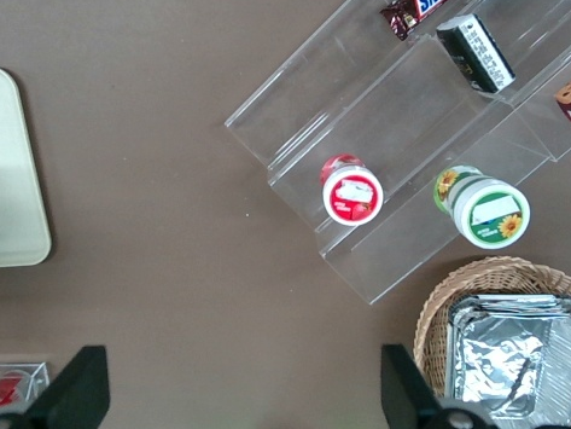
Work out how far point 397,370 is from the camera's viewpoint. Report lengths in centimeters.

12.6 centimeters

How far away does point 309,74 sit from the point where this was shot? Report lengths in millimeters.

549 millimeters

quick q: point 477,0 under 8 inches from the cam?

No

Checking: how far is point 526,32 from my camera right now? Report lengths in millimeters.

534 millimeters

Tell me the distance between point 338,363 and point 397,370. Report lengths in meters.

0.576 meters

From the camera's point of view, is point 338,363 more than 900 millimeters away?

No

